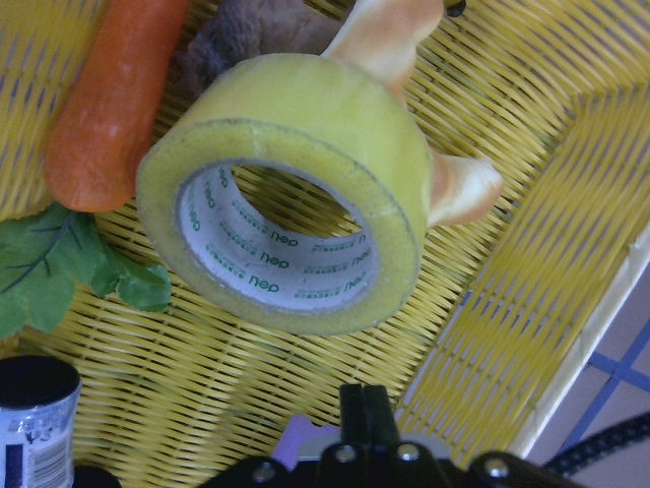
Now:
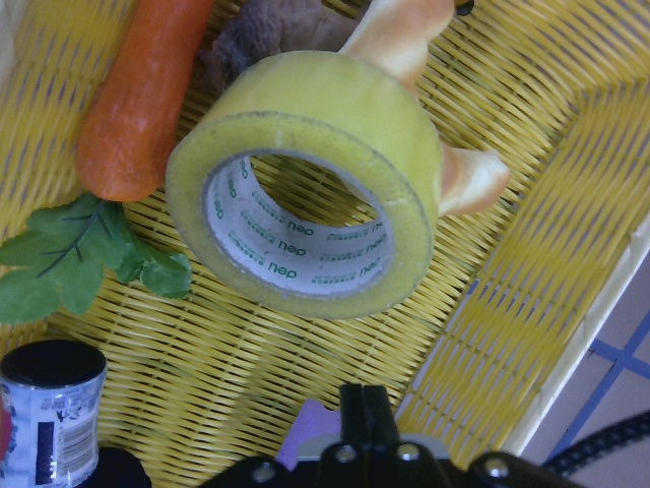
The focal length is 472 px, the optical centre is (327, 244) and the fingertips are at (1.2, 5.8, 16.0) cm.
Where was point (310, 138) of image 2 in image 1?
[286, 148]
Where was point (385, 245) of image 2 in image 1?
[370, 260]
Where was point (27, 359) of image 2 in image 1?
out of view
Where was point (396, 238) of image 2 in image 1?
[380, 253]
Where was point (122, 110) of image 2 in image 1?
[91, 116]
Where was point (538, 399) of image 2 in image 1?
[533, 416]
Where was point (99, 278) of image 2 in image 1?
[69, 292]
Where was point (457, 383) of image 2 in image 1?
[449, 399]
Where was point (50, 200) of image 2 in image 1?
[17, 211]
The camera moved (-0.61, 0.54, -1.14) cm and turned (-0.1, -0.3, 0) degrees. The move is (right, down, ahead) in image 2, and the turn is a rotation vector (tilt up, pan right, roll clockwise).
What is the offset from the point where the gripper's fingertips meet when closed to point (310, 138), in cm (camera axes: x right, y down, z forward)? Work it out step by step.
Same point in image 1: (286, 148)
Lens distortion: small
With the camera's turn undone = (286, 148) rotated by (0.1, 0.3, 0) degrees = (288, 147)
Disparity in x = 288 - 310 = -22 px
Pixels from centre = 288 - 327 = -39 px
Depth = (focal length * move right - pixels from centre * move ahead) / disparity = (472 * (-0.61) - (-39) * (-1.14)) / (-22) = (-287.92 - 44.46) / (-22) = -332.38 / (-22) = 15.1 cm
Right of the camera = (x - centre x) * depth / focal length = (310 - 327) * 15.1 / 472 = -0.5 cm
Down from the camera = (y - centre y) * depth / focal length = (138 - 244) * 15.1 / 472 = -3.4 cm
From the fingertips = (right, down, depth) - fingertips = (-0.5, -3.4, 15.1) - (1.2, 5.8, 16.0) = (-1.7, -9.2, -0.9) cm
Would closing now pinch that exact spot? no
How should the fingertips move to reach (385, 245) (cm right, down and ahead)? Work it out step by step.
Same point in image 1: (370, 260)
Lens distortion: small
With the camera's turn undone = (370, 260) rotated by (0.1, 0.3, 0) degrees = (372, 259)
Disparity in y = 259 - 245 = 14 px
Pixels from centre = 259 - 244 = 15 px
Depth = (focal length * move down - pixels from centre * move ahead) / disparity = (472 * 0.54 - 15 * (-1.14)) / 14 = (254.88 - (-17.1)) / 14 = 271.98 / 14 = 19.4 cm
Right of the camera = (x - centre x) * depth / focal length = (385 - 327) * 19.4 / 472 = 2.4 cm
Down from the camera = (y - centre y) * depth / focal length = (245 - 244) * 19.4 / 472 = 0.0 cm
From the fingertips = (right, down, depth) - fingertips = (2.4, 0.0, 19.4) - (1.2, 5.8, 16.0) = (1.2, -5.8, 3.4) cm
Would closing now pinch that exact spot? no
